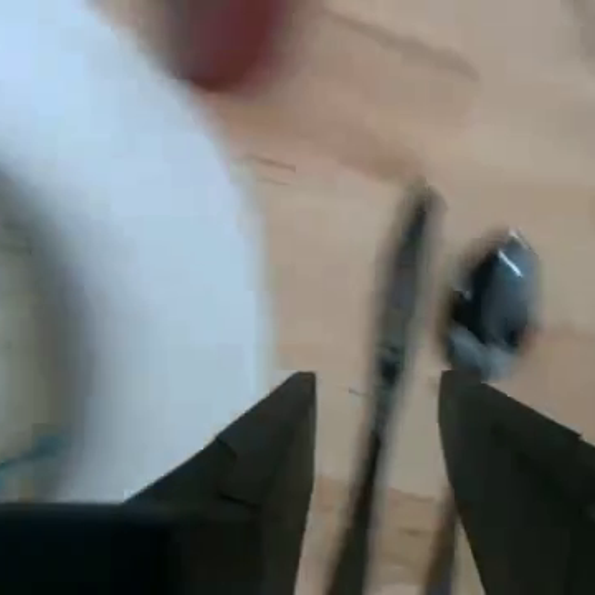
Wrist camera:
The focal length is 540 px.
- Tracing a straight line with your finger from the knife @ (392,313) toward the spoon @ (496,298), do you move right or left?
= right
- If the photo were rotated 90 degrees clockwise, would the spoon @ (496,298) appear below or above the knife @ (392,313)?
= below
